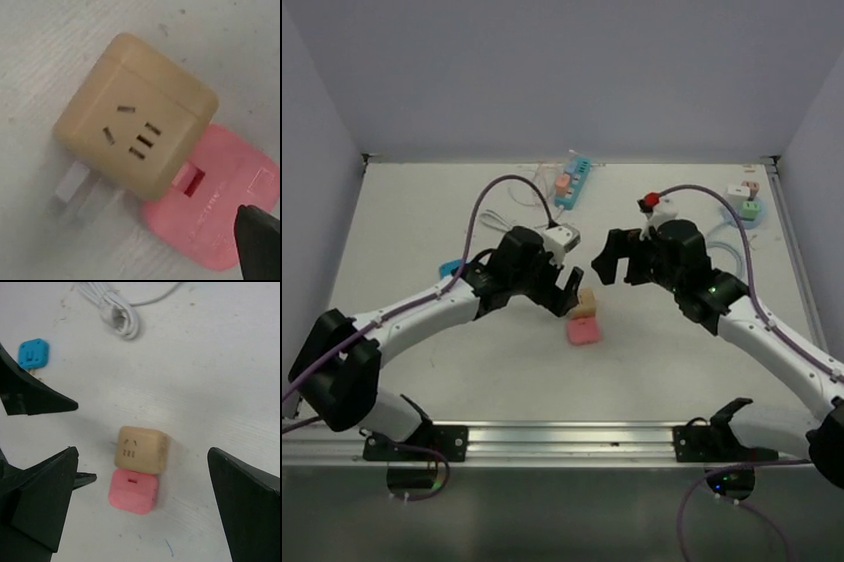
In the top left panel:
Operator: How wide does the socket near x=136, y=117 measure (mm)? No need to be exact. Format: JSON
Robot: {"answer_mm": 55}
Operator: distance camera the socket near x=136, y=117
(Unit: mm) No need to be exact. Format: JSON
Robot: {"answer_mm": 204}
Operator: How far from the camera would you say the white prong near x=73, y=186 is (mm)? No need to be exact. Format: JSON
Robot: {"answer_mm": 255}
